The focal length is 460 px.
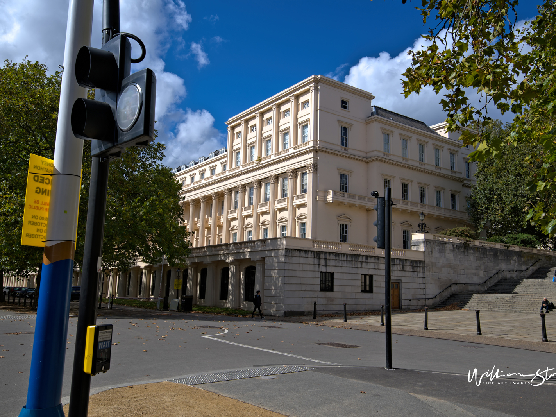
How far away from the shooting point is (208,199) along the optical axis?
61.7m

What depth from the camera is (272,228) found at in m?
48.6

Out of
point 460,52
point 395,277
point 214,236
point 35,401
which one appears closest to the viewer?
point 35,401

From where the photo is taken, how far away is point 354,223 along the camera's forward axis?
46.6 m

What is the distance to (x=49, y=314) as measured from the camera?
12.2 feet

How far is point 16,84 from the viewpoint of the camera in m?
27.4

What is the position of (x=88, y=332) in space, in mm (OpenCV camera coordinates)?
(-1384, 904, 3329)

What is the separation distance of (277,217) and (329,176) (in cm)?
750

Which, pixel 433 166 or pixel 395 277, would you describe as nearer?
pixel 395 277

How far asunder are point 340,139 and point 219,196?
19245 millimetres

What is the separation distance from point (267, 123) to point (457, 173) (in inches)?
937

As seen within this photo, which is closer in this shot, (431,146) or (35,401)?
(35,401)

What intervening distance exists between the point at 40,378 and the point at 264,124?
166ft

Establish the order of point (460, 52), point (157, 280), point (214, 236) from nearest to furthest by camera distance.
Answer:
point (460, 52) < point (157, 280) < point (214, 236)

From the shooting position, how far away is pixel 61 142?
3981mm

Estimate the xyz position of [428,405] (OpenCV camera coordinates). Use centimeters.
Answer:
(208, 273, 634)

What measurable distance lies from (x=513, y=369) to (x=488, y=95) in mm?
6502

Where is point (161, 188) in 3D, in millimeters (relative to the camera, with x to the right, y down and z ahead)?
(-8750, -1463, 34153)

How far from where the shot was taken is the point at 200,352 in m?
11.6

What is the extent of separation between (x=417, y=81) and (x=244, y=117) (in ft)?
157

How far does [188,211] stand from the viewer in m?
66.3

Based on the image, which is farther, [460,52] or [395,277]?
[395,277]

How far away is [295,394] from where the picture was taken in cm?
678
